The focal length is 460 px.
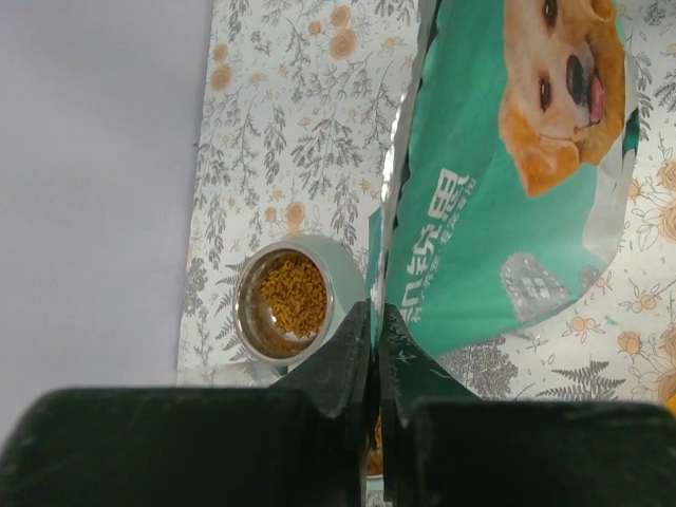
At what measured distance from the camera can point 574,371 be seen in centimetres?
39.3

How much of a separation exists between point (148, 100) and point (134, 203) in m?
0.139

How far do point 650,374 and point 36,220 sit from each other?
0.612m

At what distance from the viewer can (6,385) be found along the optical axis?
0.473 meters

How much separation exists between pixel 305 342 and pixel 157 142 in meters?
0.342

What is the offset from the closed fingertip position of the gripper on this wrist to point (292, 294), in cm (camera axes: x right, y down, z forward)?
(-6.4, 2.7, 38.2)

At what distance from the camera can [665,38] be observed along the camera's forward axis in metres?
0.392

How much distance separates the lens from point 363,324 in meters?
0.122

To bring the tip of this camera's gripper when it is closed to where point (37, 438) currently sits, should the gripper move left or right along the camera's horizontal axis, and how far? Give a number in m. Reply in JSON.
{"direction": "left", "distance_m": 0.034}

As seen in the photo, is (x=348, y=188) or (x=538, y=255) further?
(x=348, y=188)

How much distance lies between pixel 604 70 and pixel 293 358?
1.258 feet

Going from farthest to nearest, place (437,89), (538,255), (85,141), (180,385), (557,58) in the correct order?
(180,385) → (85,141) → (538,255) → (557,58) → (437,89)

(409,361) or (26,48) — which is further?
(26,48)

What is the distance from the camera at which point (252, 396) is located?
35mm

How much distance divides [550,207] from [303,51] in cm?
49.0

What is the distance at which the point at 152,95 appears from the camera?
24.58 inches

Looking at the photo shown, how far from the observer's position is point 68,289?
20.69 inches

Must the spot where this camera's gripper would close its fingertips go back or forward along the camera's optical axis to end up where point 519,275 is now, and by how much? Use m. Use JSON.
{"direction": "forward", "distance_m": 0.060}

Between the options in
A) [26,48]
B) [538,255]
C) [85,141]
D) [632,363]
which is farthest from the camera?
[85,141]

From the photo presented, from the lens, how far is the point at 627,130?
9.64 inches

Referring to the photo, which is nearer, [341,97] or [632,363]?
[632,363]

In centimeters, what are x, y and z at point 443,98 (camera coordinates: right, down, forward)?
(3.4, -5.0, 14.5)

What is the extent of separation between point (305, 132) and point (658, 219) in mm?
406

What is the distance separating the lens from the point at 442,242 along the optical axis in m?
0.173

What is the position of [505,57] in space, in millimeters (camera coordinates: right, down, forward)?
(63, -73, 164)

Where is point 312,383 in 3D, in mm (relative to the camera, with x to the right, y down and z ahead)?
(-5, 24, 83)

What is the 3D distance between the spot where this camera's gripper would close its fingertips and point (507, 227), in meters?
0.087
